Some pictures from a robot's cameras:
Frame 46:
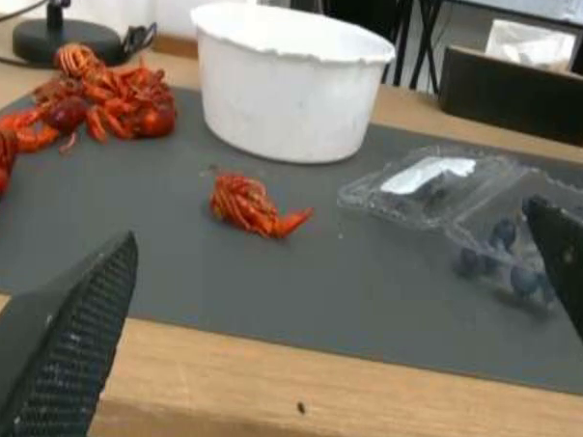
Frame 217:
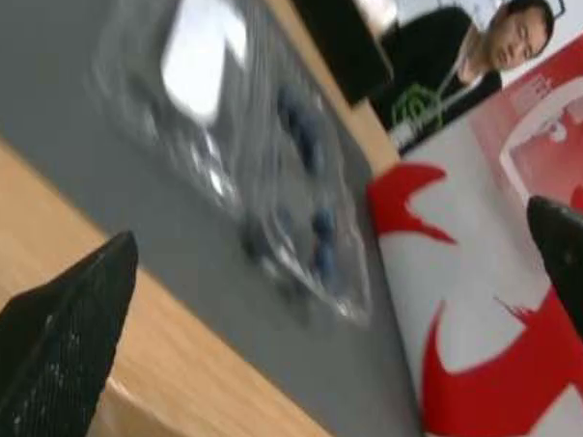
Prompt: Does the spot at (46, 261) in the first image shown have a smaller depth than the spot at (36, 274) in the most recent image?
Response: No

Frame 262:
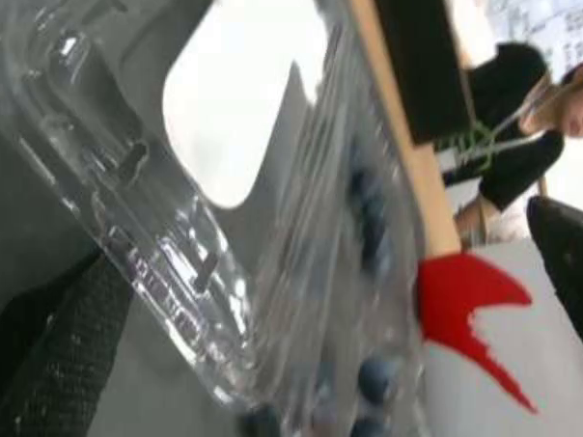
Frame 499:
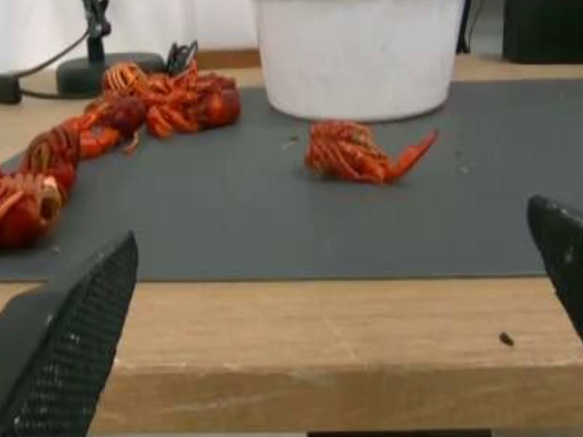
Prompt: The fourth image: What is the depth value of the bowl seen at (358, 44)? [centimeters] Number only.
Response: 38.4

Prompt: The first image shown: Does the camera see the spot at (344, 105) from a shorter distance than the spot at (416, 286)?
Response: No

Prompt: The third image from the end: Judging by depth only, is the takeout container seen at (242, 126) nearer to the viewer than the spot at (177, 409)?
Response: No

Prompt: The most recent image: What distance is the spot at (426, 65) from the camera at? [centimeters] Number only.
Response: 40.7

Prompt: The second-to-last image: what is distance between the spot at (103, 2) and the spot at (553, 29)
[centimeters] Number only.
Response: 275.8

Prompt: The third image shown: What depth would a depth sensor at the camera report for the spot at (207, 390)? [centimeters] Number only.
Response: 15.1

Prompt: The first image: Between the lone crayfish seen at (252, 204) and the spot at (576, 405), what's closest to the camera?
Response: spot at (576, 405)

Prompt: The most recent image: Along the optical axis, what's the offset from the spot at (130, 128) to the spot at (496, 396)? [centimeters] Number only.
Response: -22.8

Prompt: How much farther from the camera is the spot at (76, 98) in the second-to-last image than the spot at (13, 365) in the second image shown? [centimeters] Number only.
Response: 4.7

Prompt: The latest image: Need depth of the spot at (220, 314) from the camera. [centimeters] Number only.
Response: 19.3

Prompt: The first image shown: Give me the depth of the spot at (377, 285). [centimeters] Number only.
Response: 33.3

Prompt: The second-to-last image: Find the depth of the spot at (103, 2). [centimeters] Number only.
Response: 13.6

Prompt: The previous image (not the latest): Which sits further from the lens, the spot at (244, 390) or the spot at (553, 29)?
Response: spot at (553, 29)

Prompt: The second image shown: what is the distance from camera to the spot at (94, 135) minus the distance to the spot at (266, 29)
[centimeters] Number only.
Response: -29.8

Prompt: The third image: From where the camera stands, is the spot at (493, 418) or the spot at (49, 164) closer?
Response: spot at (49, 164)

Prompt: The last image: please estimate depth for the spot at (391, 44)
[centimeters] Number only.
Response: 38.5

